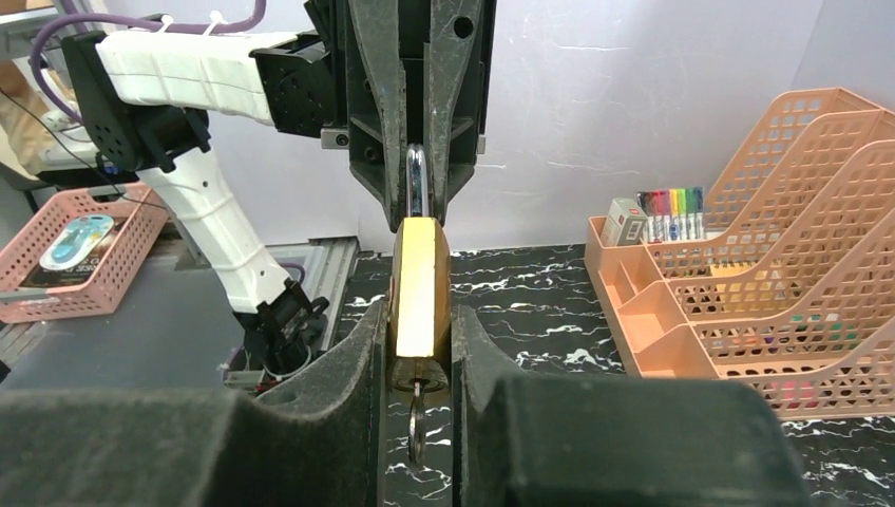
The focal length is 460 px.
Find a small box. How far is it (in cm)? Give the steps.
Location: (626, 219)
Edge pixels: (618, 245), (633, 200)
Apparent span = sqrt((633 - 618)**2 + (245 - 200)**2) = 47 px
Real span ~ 7.2 cm
Distance from the camera = focal length * real span / apparent span = 460 * 7.2 / 47 = 70.5 cm
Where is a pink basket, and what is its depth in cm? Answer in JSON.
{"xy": [29, 305], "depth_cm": 75.6}
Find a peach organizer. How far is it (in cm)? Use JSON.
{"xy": [781, 326], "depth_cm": 55.8}
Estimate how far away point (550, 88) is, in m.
0.710
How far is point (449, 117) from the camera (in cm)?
16.4
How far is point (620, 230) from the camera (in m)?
0.681
